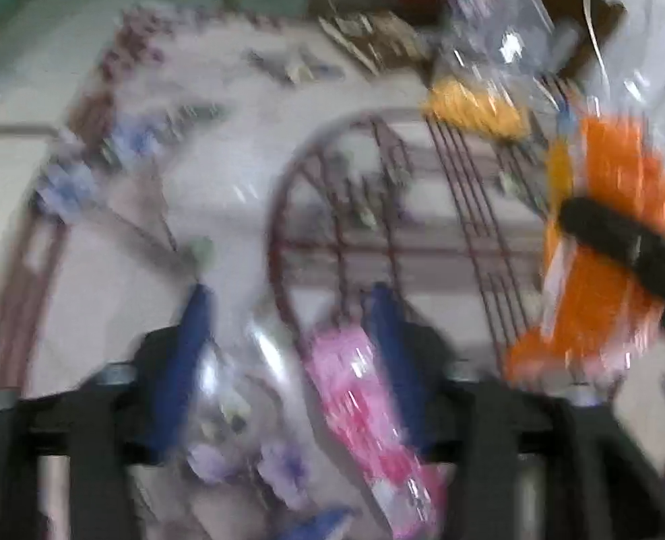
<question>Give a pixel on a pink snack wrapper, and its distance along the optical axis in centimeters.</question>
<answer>(364,427), 28.0 centimeters</answer>
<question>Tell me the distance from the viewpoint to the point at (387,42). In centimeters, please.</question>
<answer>52.3</answer>
